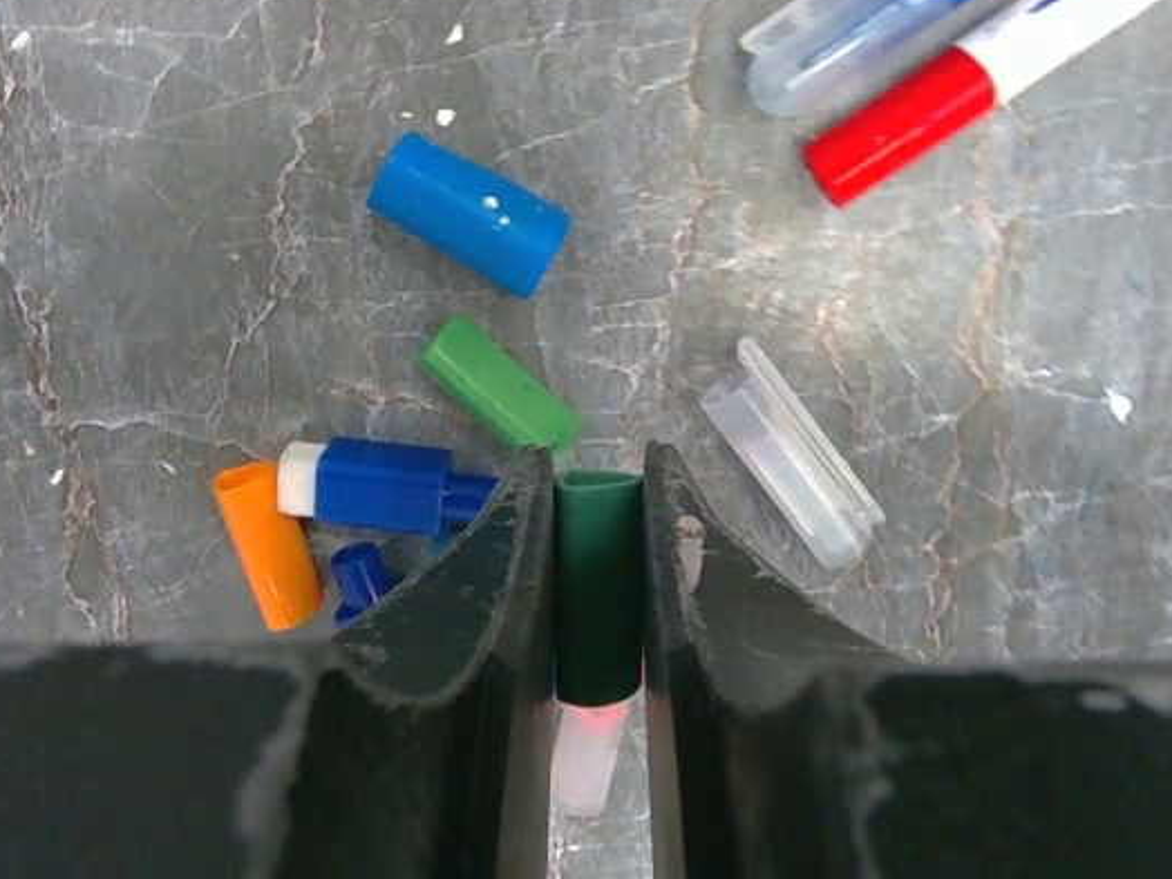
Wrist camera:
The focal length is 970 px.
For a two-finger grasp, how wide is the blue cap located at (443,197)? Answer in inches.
0.6
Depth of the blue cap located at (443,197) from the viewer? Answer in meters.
0.155
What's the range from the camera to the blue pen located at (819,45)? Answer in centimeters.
15.2
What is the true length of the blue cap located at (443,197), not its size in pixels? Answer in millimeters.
30
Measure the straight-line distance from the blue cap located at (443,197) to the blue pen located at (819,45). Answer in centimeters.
6.4
